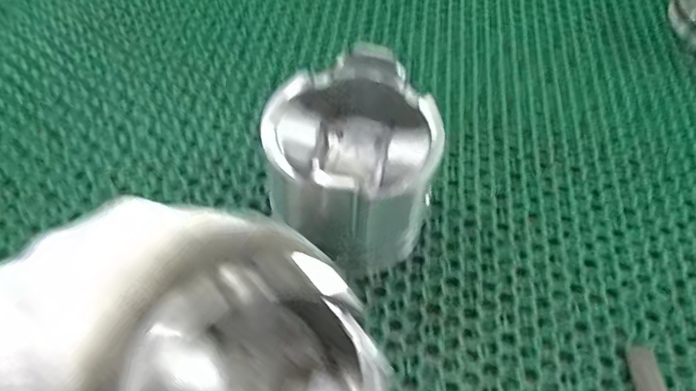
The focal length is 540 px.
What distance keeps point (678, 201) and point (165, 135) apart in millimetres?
339

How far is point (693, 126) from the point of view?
386 millimetres

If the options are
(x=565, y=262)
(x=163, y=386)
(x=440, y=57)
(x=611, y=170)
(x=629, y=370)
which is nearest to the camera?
(x=163, y=386)

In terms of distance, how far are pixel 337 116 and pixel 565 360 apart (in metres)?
0.187

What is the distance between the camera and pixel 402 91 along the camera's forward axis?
290 mm

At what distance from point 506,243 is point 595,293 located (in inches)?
2.22

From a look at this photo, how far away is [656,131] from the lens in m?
0.383

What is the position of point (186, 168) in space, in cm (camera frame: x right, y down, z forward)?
(-10.4, -1.7, 34.5)

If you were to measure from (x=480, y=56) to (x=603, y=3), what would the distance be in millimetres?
138

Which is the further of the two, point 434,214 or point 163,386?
point 434,214

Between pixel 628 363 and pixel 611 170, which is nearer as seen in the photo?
pixel 628 363

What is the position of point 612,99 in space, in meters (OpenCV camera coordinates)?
(0.197, -0.072, 0.400)

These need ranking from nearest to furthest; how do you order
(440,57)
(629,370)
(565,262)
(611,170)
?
(629,370), (565,262), (611,170), (440,57)

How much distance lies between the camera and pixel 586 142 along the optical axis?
37.4 cm

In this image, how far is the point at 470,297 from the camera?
30.3 centimetres

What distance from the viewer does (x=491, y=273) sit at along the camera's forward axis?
31.2 centimetres

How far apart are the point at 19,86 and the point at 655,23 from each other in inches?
19.65

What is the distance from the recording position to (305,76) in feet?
0.945

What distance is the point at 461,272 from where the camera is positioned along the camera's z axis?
12.28 inches

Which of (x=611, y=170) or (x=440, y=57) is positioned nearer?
(x=611, y=170)

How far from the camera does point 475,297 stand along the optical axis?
0.994 ft

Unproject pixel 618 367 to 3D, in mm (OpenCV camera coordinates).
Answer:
(144, 92, 285)

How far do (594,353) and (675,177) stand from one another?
0.148m
